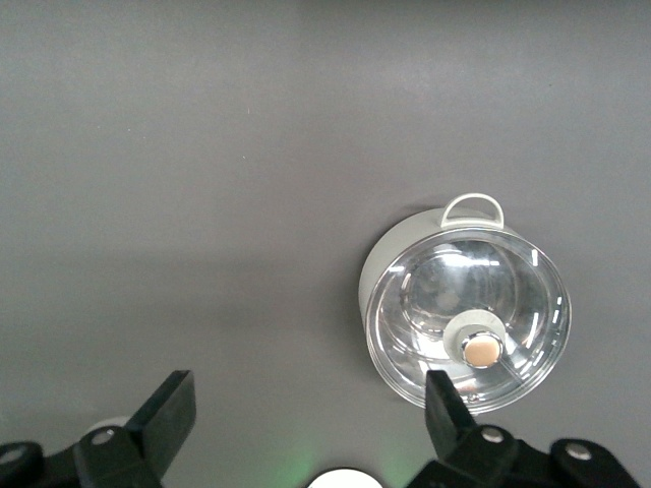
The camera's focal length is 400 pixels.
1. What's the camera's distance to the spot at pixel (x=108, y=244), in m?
It's about 0.591m away.
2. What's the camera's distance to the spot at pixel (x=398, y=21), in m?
It's about 0.502m away.
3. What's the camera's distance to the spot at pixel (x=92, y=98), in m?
It's about 0.538m away.
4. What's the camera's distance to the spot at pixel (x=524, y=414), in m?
It's about 0.642m away.
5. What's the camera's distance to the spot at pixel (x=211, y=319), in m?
It's about 0.616m away.
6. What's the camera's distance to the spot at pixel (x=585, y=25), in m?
It's about 0.496m away.
